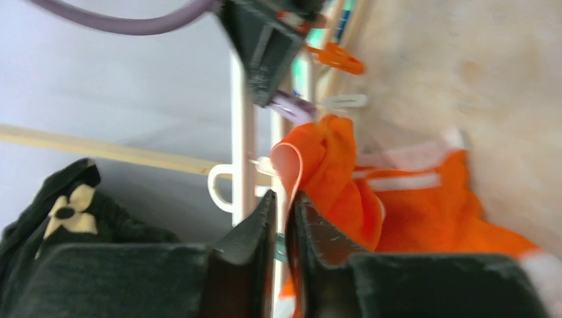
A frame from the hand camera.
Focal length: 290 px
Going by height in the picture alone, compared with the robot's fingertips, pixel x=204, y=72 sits higher.
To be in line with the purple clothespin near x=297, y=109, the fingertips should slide 10 mm right.
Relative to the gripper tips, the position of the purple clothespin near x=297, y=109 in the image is higher.
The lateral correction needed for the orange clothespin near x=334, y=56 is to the right.
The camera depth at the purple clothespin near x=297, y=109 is 238 mm.
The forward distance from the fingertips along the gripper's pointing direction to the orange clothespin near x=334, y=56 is 209 mm.
